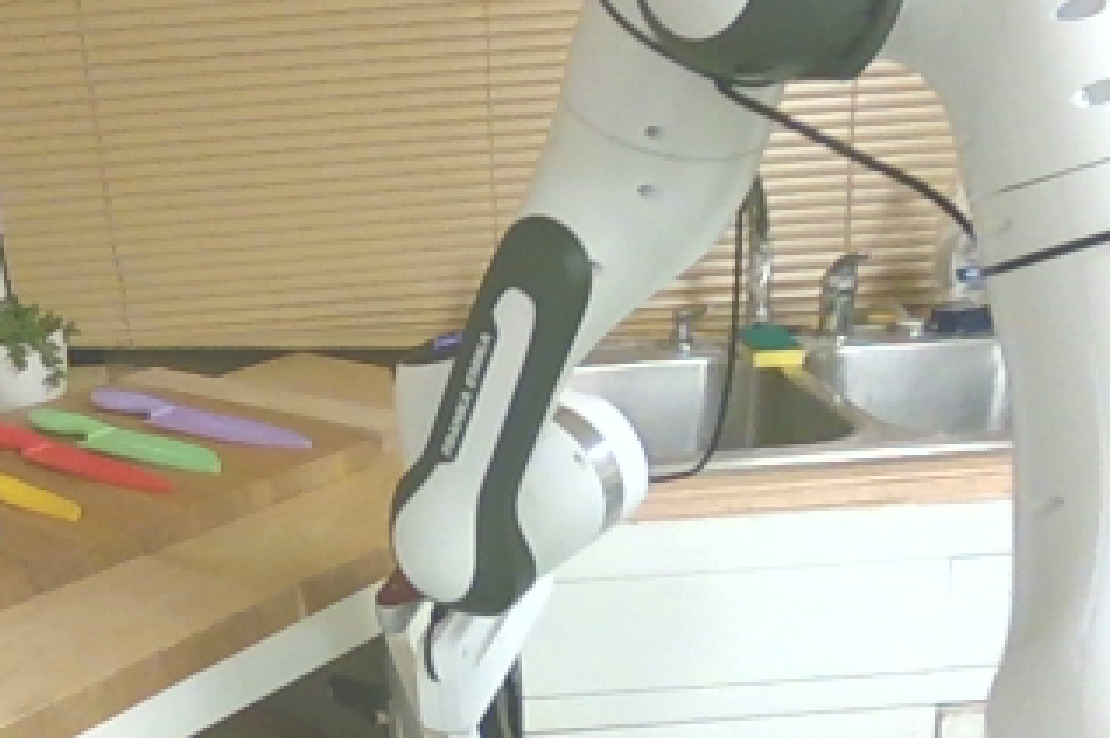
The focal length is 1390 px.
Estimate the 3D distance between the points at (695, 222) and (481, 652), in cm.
37.2
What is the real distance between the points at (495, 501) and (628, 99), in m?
0.229
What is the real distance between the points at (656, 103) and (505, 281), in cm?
11.8
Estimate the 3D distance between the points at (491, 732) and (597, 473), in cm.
27.4
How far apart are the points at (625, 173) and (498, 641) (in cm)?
40.4
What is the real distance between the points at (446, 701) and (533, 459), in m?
0.234
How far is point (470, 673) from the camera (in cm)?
95.8
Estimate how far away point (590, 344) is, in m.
0.733
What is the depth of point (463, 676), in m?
0.946
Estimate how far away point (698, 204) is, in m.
0.697
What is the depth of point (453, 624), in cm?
94.8
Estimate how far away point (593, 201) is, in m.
0.702
